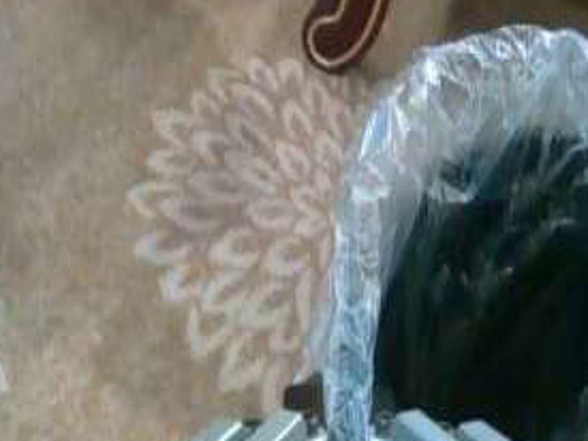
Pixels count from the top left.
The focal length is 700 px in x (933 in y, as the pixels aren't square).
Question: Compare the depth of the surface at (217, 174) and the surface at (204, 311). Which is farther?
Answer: surface at (217, 174)

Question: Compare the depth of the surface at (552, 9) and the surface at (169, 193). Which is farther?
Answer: surface at (552, 9)

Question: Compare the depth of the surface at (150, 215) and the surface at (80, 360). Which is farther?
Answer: surface at (150, 215)

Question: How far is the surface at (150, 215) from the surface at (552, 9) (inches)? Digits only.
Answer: 31.0

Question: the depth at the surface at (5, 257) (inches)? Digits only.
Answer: 24.7

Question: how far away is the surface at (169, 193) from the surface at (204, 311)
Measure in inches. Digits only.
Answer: 4.6

